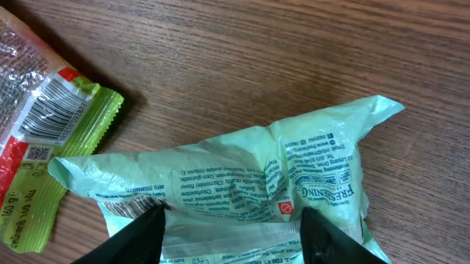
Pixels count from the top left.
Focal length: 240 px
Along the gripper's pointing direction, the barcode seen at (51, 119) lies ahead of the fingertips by 3 centimetres.
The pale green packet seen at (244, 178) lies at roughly 9 centimetres from the camera.
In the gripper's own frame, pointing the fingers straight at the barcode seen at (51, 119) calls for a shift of 9 centimetres to the left and 3 centimetres up.
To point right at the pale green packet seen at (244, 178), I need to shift 0 centimetres to the right and 2 centimetres up.
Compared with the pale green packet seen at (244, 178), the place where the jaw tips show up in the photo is lower.
